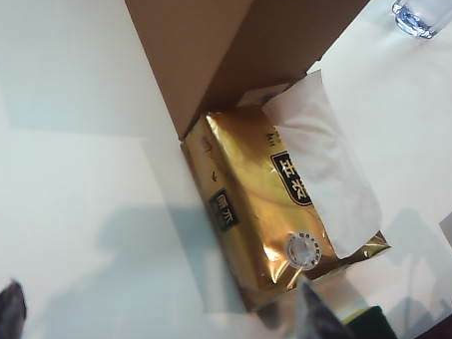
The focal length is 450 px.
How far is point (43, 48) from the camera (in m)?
0.378
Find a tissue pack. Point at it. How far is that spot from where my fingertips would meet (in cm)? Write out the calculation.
Where the fingertips would meet: pixel (158, 300), depth ~ 9.5 cm
Tissue pack: pixel (272, 236), depth ~ 29.6 cm
Forward = object depth - fingertip depth = 29.6 - 9.5 = 20.1 cm
Right of the fingertips ~ 5.5 cm
Down from the fingertips ~ 3.9 cm
Distance = sqrt(forward**2 + right**2 + down**2) = sqrt(20.1**2 + 5.5**2 + 3.9**2) = 21.2 cm
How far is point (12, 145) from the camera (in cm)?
32.9
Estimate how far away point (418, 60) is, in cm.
52.7
